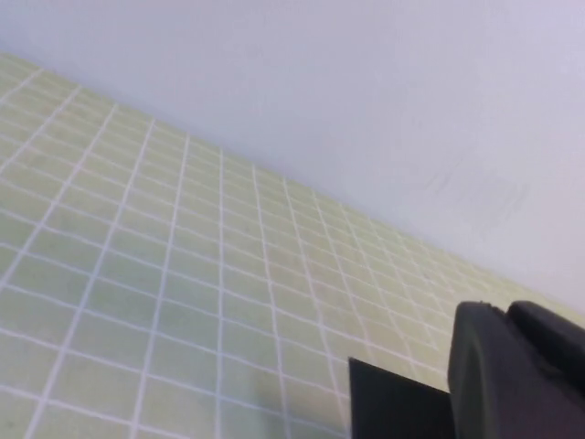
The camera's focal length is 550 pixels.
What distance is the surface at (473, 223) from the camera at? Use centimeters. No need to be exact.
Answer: About 85 cm
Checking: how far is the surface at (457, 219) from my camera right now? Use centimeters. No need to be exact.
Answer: About 85 cm
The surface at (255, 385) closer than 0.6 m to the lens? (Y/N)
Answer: Y
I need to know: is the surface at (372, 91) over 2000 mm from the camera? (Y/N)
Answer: N
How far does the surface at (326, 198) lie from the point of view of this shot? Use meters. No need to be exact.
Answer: About 0.81 m
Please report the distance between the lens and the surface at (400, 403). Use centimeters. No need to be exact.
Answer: About 31 cm
